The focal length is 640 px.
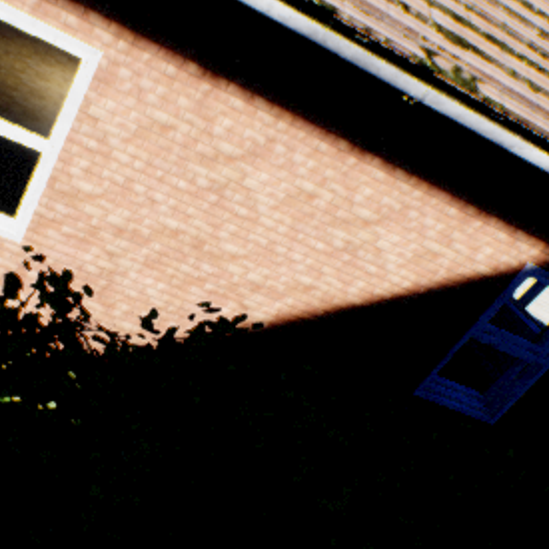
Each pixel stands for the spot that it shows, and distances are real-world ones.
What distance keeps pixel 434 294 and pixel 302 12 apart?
9.11ft

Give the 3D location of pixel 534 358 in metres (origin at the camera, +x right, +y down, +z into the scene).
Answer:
(2.38, 0.80, 6.59)

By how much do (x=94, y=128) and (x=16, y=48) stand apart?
9.98 meters

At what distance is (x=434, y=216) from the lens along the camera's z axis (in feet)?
18.1

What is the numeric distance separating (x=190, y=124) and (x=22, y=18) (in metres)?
1.34

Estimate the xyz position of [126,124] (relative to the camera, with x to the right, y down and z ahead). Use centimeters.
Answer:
(-108, -108, 449)

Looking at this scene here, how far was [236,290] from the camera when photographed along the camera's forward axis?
17.8 feet

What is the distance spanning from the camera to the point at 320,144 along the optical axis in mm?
4941

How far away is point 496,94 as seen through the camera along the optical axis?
4880mm

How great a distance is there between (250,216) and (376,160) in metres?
1.04

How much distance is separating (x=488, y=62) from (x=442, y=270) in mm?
1715

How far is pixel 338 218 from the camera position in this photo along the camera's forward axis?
5.31 m

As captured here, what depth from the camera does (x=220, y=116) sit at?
4.64 metres

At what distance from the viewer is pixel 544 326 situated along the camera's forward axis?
16.8 m

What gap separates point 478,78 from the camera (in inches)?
190

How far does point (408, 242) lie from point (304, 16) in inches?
83.3

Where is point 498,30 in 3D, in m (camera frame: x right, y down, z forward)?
(1.59, -1.80, 5.13)

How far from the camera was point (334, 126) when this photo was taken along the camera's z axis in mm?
4894
